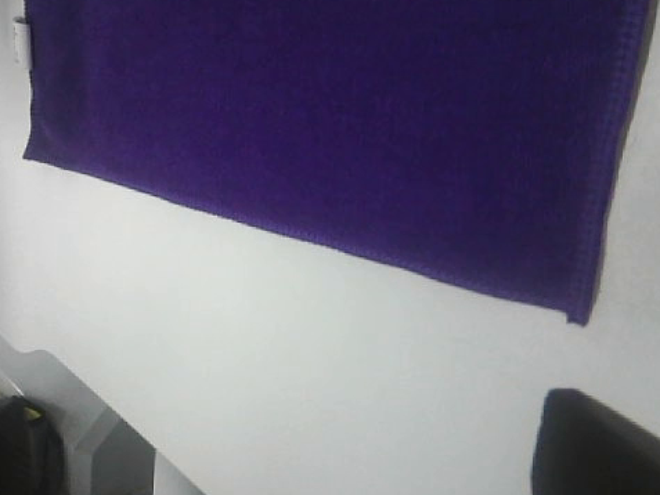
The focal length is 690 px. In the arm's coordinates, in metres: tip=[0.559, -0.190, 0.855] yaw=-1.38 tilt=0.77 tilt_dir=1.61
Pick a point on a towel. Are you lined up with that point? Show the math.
Towel: pixel (418, 115)
Where the gripper would land, going straight down: (549, 296)
Error right in the image ≈ -0.047 m
Error up in the image ≈ 0.051 m
Image right, in the arm's axes = (cos(yaw), sin(yaw)) = (cos(-1.38), sin(-1.38)) = (0.190, -0.982)
Image up, in the arm's axes = (-sin(yaw), cos(yaw)) = (0.982, 0.190)
Move = error right × image right + error up × image up = -0.047 × (0.190, -0.982) + 0.051 × (0.982, 0.190) = (0.041, 0.056) m
Target = tip + move = (0.559, -0.190) + (0.041, 0.056) = (0.600, -0.134) m
Distance to move = √(0.041² + 0.056²) = 0.069 m
Lined up (within 0.02 m)? 0.069 ≥ 0.02, so no
